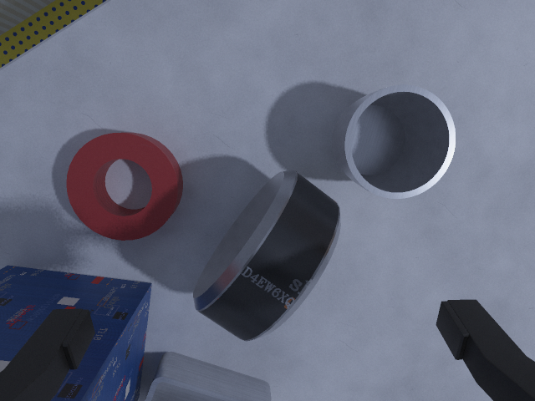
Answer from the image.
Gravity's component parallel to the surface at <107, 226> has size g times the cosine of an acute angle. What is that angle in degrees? 90
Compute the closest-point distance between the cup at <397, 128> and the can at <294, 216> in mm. 14
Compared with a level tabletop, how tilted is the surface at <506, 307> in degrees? 0
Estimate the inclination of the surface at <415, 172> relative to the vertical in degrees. 3
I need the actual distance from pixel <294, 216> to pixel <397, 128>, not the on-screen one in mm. 108
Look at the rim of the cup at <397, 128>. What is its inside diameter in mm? 49
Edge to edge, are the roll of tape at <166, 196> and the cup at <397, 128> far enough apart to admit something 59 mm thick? yep
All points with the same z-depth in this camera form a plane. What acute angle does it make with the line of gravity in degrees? 79
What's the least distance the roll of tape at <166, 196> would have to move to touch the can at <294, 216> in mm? 33
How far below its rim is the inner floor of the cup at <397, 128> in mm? 45
